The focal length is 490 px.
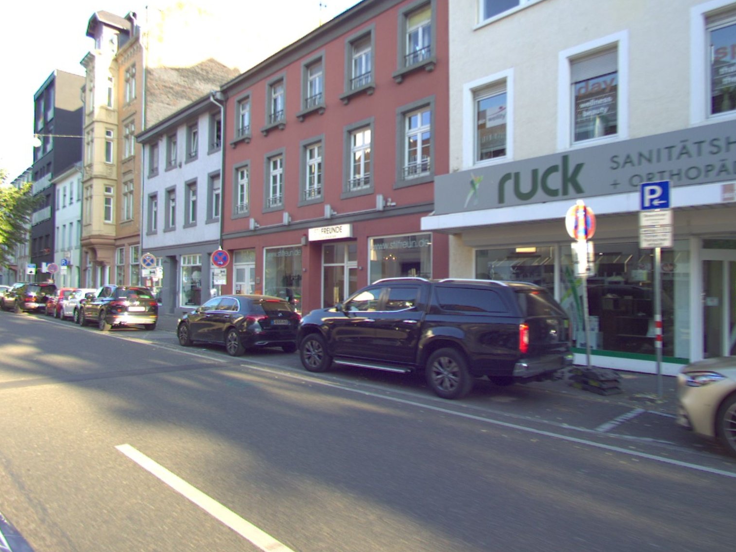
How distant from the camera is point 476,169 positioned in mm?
11732

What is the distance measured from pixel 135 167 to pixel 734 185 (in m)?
29.0

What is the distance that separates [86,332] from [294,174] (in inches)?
360

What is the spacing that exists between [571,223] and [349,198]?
726 centimetres

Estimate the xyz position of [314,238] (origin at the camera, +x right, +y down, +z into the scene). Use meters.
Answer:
(-1.75, -1.21, 16.03)

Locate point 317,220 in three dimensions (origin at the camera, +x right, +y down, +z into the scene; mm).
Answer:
(-1651, -1756, 15969)

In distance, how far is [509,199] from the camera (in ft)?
31.9

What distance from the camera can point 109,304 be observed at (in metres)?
17.2

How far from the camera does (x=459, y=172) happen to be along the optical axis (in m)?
12.1

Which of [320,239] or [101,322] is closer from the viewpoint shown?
[320,239]

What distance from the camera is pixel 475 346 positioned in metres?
6.80

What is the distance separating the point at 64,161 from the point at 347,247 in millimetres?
36787

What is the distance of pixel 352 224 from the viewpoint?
14888 millimetres

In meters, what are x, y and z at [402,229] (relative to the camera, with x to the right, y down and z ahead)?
(0.97, -1.26, 13.42)

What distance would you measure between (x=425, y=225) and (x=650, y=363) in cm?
526

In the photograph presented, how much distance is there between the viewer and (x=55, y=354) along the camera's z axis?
11107 millimetres

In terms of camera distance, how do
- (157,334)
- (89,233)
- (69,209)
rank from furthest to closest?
(69,209) → (89,233) → (157,334)

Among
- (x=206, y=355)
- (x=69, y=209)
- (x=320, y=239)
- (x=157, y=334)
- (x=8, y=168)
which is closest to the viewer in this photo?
(x=206, y=355)

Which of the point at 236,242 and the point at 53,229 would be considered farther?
the point at 53,229

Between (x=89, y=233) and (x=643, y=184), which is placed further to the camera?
(x=89, y=233)

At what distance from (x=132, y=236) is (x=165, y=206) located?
4.42 meters

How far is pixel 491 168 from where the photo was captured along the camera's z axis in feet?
32.9

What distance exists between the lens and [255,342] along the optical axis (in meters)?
11.2
